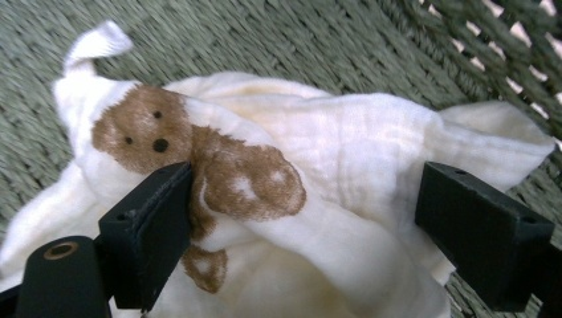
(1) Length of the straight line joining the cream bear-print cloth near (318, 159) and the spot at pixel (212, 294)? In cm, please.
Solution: 5.5 cm.
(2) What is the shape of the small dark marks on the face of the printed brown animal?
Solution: The small dark marks are round.
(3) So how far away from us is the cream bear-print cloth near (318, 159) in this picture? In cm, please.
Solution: 9.1 cm.
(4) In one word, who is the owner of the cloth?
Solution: Unknown
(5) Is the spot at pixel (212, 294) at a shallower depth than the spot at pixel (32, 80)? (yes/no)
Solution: Yes.
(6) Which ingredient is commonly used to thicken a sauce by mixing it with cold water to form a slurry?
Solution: Cornstarch
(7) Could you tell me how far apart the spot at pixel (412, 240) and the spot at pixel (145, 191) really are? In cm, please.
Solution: 8.1 cm.
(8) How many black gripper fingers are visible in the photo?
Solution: Two black gripper fingers are visible.
